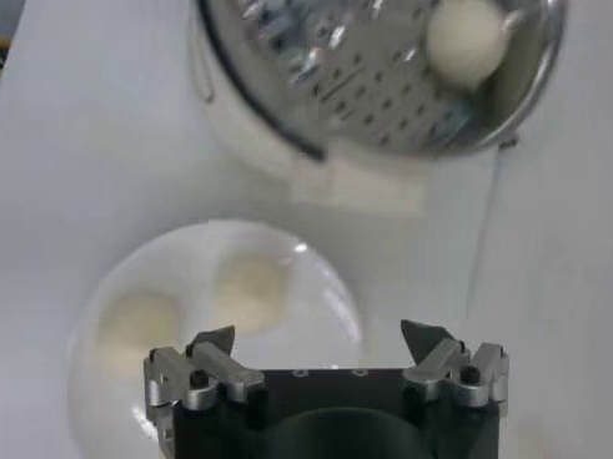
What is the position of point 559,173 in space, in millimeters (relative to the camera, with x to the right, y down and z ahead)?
(310, -68, 504)

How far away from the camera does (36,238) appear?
38.4 cm

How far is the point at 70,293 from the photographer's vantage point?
1.290 feet

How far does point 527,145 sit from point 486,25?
0.269m

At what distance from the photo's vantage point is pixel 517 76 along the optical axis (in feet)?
1.178

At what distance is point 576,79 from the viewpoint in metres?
0.532

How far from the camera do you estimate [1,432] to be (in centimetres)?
36.9

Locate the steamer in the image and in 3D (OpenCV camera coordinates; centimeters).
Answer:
(385, 74), at (6.8, -13.4, 35.8)

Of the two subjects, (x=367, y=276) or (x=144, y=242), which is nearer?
(x=144, y=242)

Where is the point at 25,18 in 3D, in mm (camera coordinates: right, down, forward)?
(-268, -201, 388)

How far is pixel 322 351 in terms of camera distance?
475 mm

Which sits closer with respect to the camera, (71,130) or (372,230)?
(71,130)

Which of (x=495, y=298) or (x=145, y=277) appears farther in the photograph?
(x=495, y=298)

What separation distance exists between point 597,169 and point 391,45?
29.0cm

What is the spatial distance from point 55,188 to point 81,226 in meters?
0.043

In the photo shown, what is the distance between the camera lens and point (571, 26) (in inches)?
22.05

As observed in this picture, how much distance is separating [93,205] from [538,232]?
0.506m

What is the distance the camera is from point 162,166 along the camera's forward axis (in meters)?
0.428
